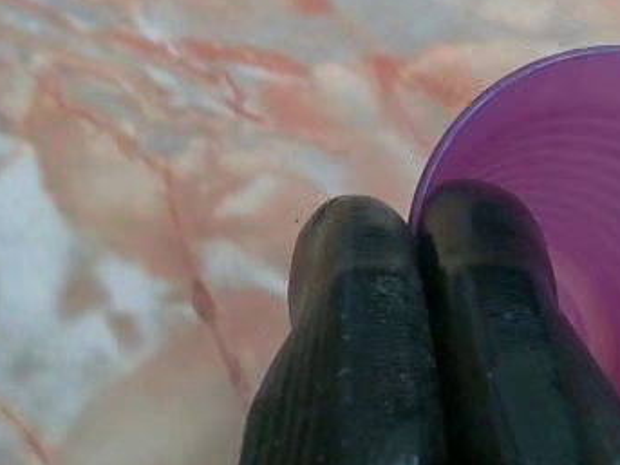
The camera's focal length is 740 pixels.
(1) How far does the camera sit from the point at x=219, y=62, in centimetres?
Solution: 24.4
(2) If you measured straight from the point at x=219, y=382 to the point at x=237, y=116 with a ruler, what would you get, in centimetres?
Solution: 8.8
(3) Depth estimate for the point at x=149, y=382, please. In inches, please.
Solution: 7.2
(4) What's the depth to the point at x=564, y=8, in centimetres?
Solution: 28.5
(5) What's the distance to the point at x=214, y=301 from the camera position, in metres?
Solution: 0.196
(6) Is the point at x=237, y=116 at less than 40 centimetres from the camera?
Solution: Yes
